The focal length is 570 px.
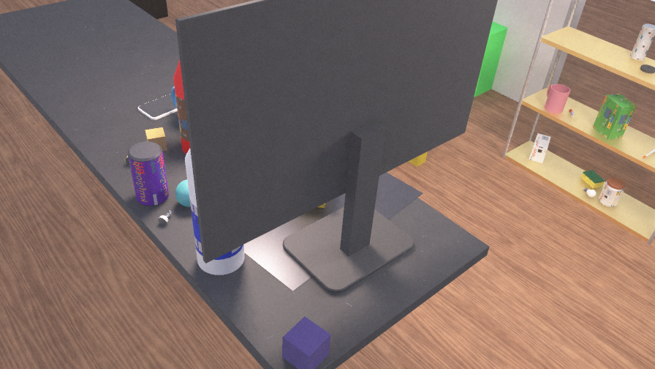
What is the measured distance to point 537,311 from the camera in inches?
79.77

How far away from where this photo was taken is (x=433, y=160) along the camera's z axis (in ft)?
8.900

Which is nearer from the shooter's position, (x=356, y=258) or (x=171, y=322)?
(x=356, y=258)

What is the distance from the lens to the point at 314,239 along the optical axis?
1111 millimetres

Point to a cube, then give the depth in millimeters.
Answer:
[157,137], 1302 millimeters

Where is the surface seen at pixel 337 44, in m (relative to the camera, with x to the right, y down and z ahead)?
(0.014, -0.198, 0.802)

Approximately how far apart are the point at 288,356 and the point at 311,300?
5.19 inches

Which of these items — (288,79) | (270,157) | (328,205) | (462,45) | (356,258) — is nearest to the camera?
(288,79)

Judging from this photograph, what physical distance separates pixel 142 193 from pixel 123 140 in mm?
258

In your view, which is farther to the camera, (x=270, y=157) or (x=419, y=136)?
(x=419, y=136)

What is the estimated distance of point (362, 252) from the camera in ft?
3.575

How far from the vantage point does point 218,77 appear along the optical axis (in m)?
0.696

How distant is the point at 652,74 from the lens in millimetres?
2163

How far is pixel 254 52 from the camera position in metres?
0.712

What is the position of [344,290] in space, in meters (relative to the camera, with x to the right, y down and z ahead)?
(0.031, 0.190, 1.021)

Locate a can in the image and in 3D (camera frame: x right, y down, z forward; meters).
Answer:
(148,173), at (-0.353, -0.021, 1.120)

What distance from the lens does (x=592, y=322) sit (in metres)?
2.001

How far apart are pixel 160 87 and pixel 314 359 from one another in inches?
38.14

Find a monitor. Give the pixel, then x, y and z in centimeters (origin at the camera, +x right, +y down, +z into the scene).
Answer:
(322, 117), at (-0.8, -10.2, 86.2)

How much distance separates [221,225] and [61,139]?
2.162 metres
